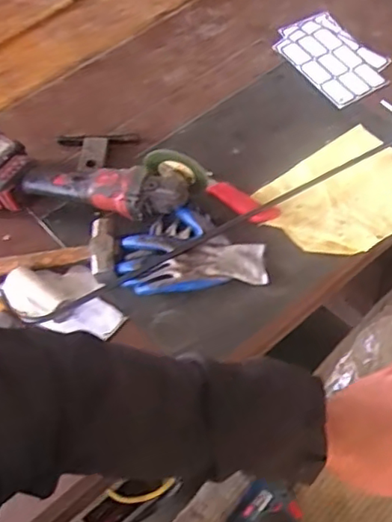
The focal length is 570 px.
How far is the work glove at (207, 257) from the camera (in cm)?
85.7
